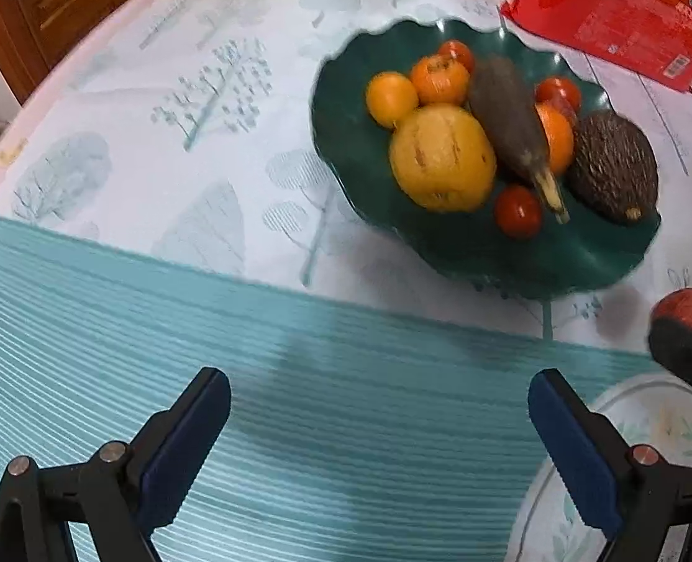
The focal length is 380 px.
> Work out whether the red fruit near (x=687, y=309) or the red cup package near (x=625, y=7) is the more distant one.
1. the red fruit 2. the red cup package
2
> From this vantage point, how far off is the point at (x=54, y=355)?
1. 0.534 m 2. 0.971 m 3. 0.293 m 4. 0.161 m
4
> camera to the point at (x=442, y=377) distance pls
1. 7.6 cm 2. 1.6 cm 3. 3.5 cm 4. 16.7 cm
4
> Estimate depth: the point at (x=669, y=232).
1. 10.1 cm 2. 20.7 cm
2
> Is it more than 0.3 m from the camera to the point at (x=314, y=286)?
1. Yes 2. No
2
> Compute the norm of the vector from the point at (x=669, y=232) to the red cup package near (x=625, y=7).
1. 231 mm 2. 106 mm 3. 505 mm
1
